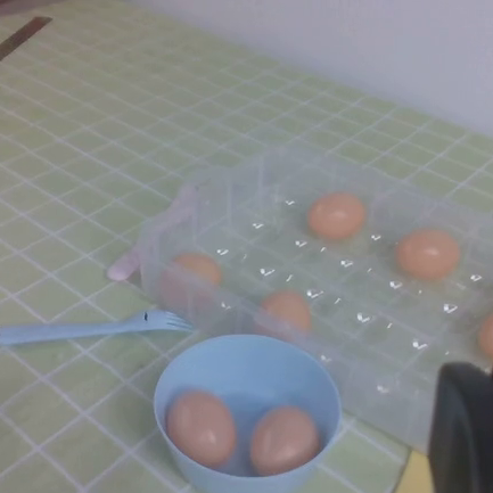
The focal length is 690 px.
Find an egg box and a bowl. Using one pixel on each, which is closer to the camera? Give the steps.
Egg box: pixel (385, 329), depth ≈ 55.6 cm
Bowl: pixel (259, 375), depth ≈ 49.8 cm
Comparison: 49.8 < 55.6
Answer: bowl
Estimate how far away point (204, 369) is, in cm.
48.6
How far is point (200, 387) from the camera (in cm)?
48.5
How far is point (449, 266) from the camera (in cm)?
59.3
